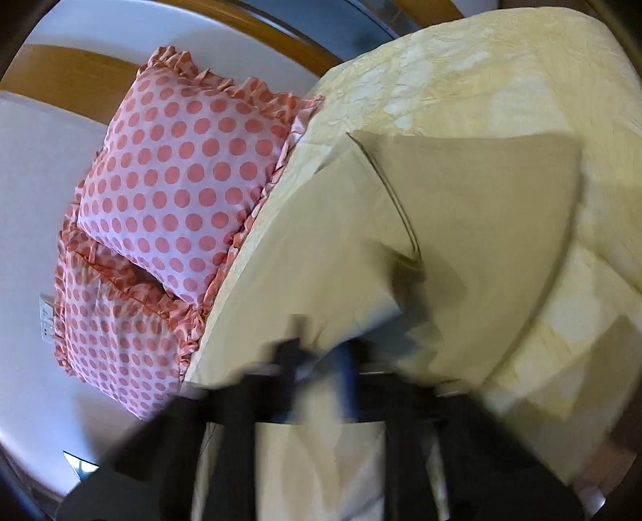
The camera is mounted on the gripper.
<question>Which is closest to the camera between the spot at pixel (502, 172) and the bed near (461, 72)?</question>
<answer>The spot at pixel (502, 172), by the look of it.</answer>
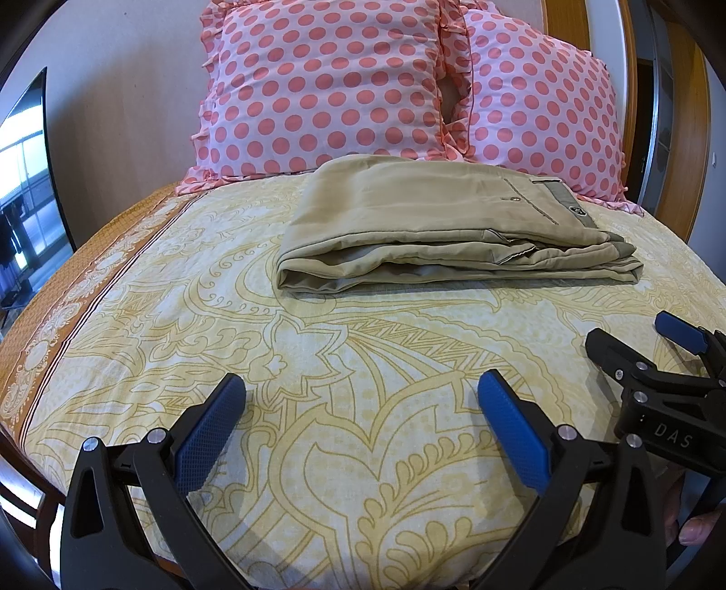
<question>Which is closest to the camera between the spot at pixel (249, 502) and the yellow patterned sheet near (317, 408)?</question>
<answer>The spot at pixel (249, 502), by the look of it.</answer>
